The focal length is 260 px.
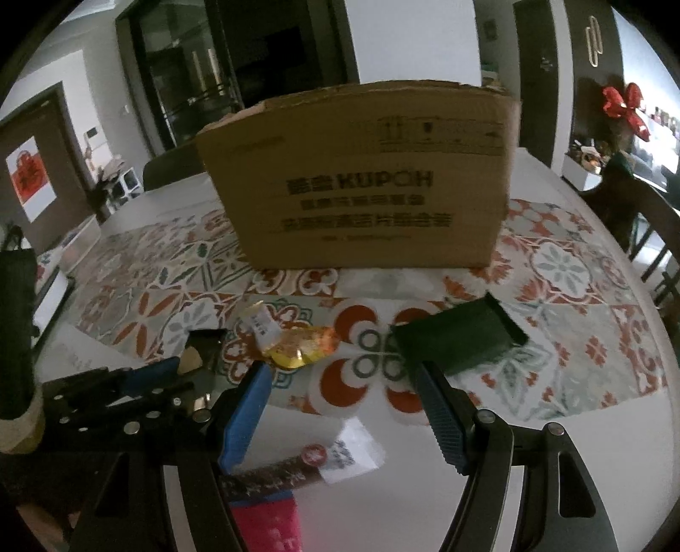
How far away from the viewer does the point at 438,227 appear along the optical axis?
186 mm

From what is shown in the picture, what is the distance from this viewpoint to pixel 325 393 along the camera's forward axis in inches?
6.33

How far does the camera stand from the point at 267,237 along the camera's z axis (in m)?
0.219

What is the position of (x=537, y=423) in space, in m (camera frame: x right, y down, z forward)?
(0.122, 0.082, 0.116)

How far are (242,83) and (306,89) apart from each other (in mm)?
401

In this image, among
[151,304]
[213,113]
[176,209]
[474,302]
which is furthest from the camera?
[213,113]

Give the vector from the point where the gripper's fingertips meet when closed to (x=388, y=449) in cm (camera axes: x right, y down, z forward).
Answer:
(2.4, 5.4, 0.0)

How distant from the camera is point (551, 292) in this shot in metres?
0.179

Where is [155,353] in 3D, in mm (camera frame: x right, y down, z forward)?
(-185, 60, 204)

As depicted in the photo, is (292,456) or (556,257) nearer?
(292,456)

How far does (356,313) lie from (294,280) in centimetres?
7.2

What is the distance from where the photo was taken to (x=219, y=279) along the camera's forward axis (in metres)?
0.262

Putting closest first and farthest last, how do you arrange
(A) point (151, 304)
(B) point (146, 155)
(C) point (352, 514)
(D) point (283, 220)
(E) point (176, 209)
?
(C) point (352, 514) → (D) point (283, 220) → (A) point (151, 304) → (E) point (176, 209) → (B) point (146, 155)

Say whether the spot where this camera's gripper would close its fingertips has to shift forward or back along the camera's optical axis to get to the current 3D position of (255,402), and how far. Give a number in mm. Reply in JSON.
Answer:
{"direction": "back", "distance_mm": 38}

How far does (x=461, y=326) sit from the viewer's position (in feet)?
0.542

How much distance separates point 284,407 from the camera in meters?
0.157

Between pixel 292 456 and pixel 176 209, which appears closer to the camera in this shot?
pixel 292 456

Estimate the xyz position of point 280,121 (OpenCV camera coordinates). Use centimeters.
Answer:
(-4.1, -11.0, 13.8)

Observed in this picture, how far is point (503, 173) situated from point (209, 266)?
309 millimetres

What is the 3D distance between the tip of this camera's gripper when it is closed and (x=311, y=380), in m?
0.051

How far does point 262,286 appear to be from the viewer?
242 millimetres

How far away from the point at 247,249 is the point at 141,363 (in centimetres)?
16.2

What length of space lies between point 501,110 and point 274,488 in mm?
253

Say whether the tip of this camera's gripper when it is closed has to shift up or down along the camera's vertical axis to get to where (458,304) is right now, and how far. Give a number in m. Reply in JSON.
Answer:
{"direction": "up", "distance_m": 0.027}

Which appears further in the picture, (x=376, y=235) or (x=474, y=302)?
(x=376, y=235)

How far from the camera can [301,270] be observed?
0.247m

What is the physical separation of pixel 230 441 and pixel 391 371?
11.9 cm
